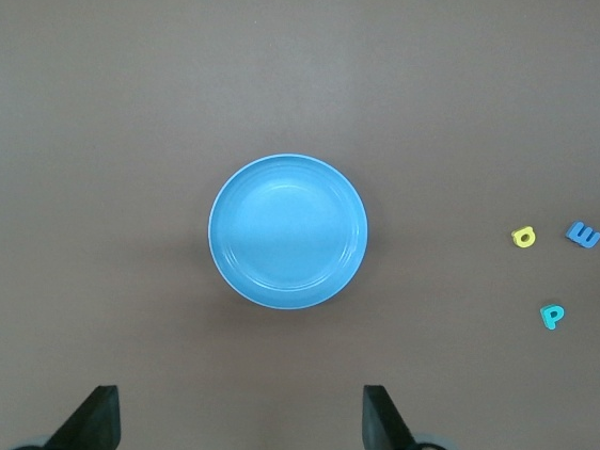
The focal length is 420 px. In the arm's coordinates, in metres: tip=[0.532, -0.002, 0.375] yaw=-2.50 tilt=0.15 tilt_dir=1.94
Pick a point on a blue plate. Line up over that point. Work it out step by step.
Blue plate: pixel (287, 227)
Where the gripper would land: (271, 219)
Offset right in the picture ≈ 0.020 m
Offset up in the picture ≈ -0.011 m
Picture right, in the arm's axes = (cos(yaw), sin(yaw)) = (cos(-2.50), sin(-2.50)) = (-0.801, -0.598)
Picture up, in the arm's axes = (-sin(yaw), cos(yaw)) = (0.598, -0.801)
Move = offset right * picture right + offset up * picture up = 0.020 * (-0.801, -0.598) + (-0.011) * (0.598, -0.801) = (-0.023, -0.003) m
New position = tip + move = (0.532, -0.002) + (-0.023, -0.003) = (0.509, -0.005) m
Length of the move = sqrt((-0.023)^2 + (-0.003)^2) = 0.023 m
Already lined up (within 0.02 m)? 0.023 >= 0.02, so no
